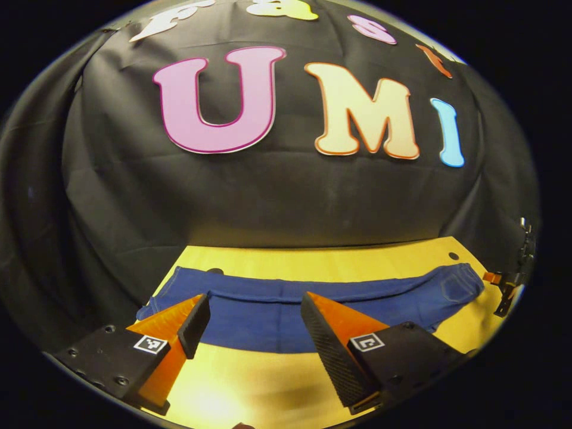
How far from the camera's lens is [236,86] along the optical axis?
34.6 cm

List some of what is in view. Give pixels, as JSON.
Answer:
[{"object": "table", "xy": [339, 261]}, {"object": "jeans", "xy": [292, 309]}]

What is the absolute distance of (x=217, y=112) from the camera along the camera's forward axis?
0.371 meters

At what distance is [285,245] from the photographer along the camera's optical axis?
582 millimetres

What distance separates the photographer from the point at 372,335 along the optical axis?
71mm

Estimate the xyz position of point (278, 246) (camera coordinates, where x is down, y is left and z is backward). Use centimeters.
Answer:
(11.4, 2.2, -58.0)

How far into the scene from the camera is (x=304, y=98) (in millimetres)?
375

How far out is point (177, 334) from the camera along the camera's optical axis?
0.232ft

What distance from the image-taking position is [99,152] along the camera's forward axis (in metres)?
0.312

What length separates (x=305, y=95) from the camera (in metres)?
0.370

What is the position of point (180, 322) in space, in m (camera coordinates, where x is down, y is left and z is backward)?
(0.075, 0.061, -0.085)
